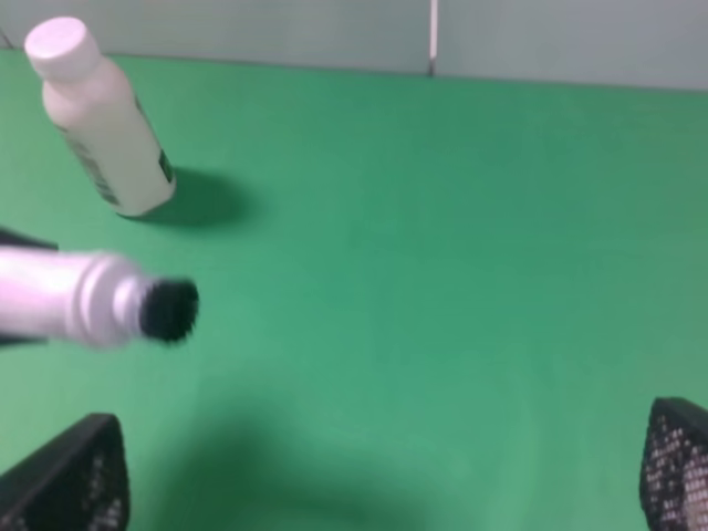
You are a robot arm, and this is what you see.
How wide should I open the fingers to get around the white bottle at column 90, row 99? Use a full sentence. To grasp the white bottle at column 90, row 99, the gripper must open about 5.3 cm.
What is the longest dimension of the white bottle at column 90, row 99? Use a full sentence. The real-world length of the white bottle at column 90, row 99 comes to approximately 15.0 cm.
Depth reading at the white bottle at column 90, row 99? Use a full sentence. From the viewpoint of this photo, the white bottle at column 90, row 99 is 41.9 cm away.
